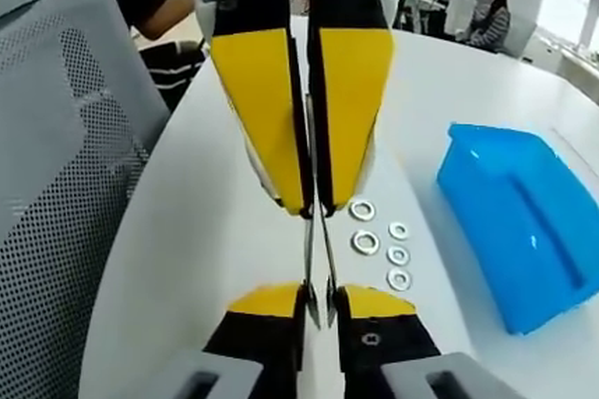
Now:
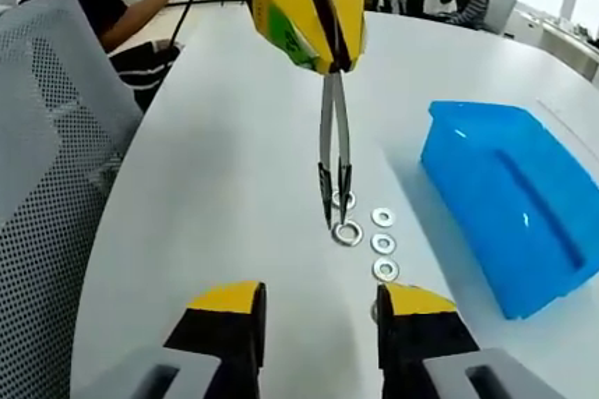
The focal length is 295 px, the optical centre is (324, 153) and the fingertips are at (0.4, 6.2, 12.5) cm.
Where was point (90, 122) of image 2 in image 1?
[116, 114]
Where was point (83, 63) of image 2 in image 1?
[113, 56]
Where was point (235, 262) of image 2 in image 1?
[257, 265]
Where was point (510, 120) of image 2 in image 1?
[523, 146]
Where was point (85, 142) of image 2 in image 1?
[110, 134]
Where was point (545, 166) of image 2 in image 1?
[554, 191]
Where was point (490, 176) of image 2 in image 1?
[501, 198]
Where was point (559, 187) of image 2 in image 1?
[566, 212]
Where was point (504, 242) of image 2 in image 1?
[511, 260]
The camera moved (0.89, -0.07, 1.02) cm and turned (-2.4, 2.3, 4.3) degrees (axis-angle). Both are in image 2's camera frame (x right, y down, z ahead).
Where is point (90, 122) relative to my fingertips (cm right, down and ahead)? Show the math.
Match in image 1: (116, 114)
Lens distortion: too large to triangulate
Depth ~ 19.6 cm
Right of the camera ~ -20.4 cm
Down from the camera ~ -2.7 cm
Offset = (right, down, depth) - fingertips = (-20.4, -2.7, 19.6) - (0.4, 6.2, 12.5) = (-20.8, -8.9, 7.1) cm
If I closed now, would that point be between the fingertips? no
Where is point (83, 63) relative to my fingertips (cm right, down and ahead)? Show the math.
Match in image 1: (113, 56)
Lens distortion: too large to triangulate
Depth ~ 18.5 cm
Right of the camera ~ -21.2 cm
Down from the camera ~ -7.9 cm
Offset = (right, down, depth) - fingertips = (-21.2, -7.9, 18.5) - (0.4, 6.2, 12.5) = (-21.6, -14.1, 6.0) cm
If I closed now, would that point be between the fingertips? no
